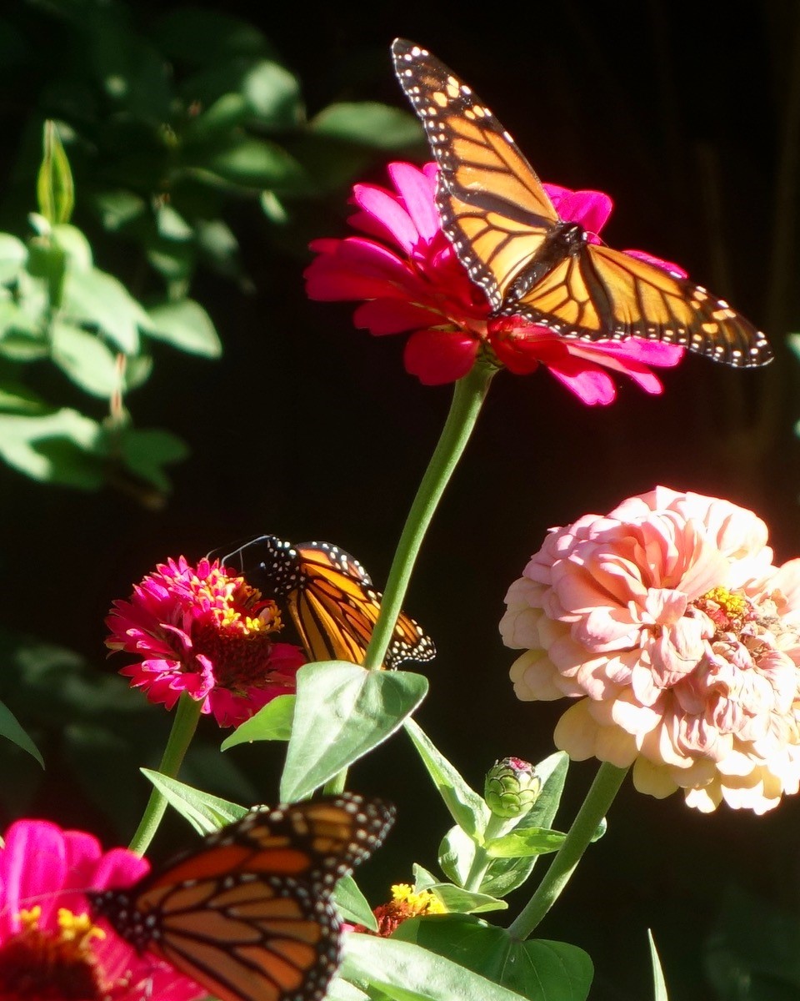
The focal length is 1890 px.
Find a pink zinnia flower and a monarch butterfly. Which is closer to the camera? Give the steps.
Pink zinnia flower: at (458, 304), depth ≈ 34.5 cm
Monarch butterfly: at (548, 242), depth ≈ 38.3 cm
Depths: 34.5 < 38.3
Answer: pink zinnia flower
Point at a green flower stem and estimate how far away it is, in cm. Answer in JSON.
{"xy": [427, 502], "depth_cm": 33.6}
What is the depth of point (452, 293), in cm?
34.6
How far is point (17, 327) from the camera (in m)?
0.532
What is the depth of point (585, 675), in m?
0.356
